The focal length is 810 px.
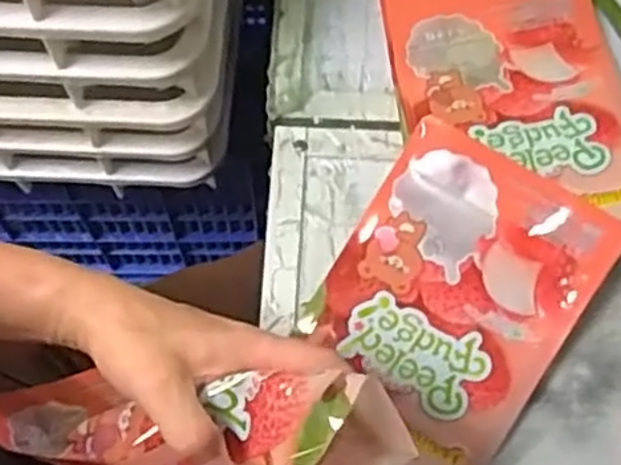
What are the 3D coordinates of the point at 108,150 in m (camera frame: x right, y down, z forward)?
(-0.190, -0.076, 0.755)

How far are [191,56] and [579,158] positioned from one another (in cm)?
30.6

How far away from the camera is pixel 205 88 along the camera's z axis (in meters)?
0.694

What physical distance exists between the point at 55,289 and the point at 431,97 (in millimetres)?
324

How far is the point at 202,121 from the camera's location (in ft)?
2.410

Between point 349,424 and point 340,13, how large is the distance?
15.04 inches

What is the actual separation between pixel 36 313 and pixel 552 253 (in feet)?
1.083

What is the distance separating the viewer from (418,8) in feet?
2.151

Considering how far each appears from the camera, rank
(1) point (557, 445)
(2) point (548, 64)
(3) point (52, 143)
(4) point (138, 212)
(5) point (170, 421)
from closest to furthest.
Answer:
(5) point (170, 421) → (1) point (557, 445) → (2) point (548, 64) → (3) point (52, 143) → (4) point (138, 212)

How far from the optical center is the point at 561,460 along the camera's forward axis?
0.534 meters

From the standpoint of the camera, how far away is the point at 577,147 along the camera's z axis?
0.577m

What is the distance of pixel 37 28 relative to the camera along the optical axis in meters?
0.584

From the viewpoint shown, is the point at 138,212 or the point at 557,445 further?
the point at 138,212

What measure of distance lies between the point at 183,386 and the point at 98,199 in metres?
0.710

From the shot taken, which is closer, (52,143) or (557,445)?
(557,445)

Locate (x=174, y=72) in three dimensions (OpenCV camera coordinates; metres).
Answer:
(-0.108, -0.126, 0.644)

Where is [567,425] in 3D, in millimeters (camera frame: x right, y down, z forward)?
(173, 131, 543)

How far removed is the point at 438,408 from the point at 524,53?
0.924 ft

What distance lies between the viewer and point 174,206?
1.034 m

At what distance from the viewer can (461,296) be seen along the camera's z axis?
55.0 cm

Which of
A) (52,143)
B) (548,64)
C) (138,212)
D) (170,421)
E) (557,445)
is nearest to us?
(170,421)

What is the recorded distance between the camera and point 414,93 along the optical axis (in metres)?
0.614
